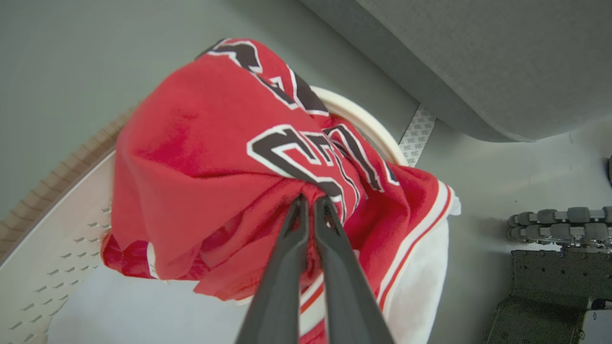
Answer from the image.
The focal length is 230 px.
Need depth of the plain pale cloth at (133,310) from the camera. In mm, please. Number only.

185

Need depth of the red jersey at (201,143) from the camera. In mm, please. Number only.

97

Need depth of pixel (244,86) from the camera. In mm, please. Number only.

103

